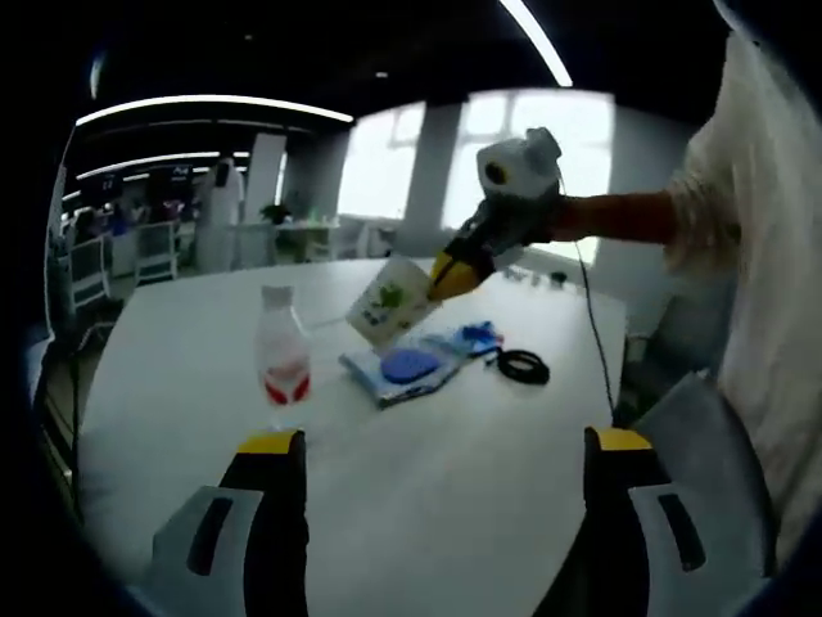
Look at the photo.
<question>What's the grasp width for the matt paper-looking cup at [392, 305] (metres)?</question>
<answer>0.058 metres wide.</answer>
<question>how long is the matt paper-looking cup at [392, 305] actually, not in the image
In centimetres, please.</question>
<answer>Somewhere around 8.3 centimetres.</answer>
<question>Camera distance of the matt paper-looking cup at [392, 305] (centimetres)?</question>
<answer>Approximately 24.7 centimetres.</answer>
